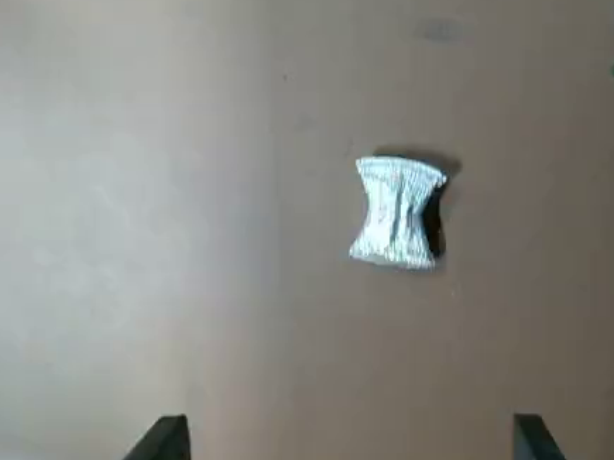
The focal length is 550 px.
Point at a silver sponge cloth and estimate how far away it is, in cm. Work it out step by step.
Location: (401, 185)
Edges: (389, 264), (403, 158)
Size in the image = sqrt((403 - 389)^2 + (264 - 158)^2) = 107 px
True size: about 12.1 cm
Distance from the camera = focal length * true size / size in the image = 550 * 12.1 / 107 = 62.2 cm
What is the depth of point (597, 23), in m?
0.53
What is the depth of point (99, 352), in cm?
68.2
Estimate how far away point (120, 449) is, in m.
0.72
